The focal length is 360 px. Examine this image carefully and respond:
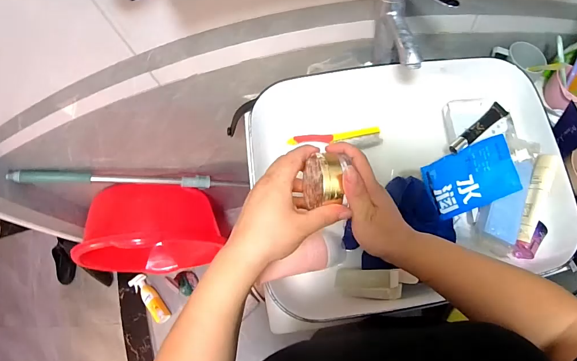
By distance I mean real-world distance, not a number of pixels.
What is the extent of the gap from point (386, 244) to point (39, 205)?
1106 millimetres

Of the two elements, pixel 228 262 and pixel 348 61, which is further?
pixel 348 61

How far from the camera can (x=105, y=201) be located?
1002 millimetres

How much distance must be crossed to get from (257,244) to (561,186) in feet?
1.56

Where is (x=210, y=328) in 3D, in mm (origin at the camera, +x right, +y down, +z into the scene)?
(-78, 138, 312)

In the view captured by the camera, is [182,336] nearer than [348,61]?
Yes

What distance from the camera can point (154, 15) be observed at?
0.49m

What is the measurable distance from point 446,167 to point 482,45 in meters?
0.31

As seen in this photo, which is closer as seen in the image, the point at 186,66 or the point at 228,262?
the point at 228,262

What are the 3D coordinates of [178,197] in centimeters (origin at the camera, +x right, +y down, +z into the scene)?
(-34.5, 4.7, 106.5)

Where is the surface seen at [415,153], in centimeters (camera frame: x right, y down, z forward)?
(22.1, -5.1, 59.3)

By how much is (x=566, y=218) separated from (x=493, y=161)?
15.7cm

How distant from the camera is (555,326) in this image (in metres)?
0.22

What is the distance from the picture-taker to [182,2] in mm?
471

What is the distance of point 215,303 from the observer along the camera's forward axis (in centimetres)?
31.8

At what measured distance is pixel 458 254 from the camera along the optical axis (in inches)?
12.63

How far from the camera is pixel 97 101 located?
630 mm

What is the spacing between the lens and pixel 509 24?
0.56 metres

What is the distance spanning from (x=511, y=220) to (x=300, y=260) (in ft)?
1.08

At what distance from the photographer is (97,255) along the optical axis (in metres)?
1.17

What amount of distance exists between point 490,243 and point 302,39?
1.497ft
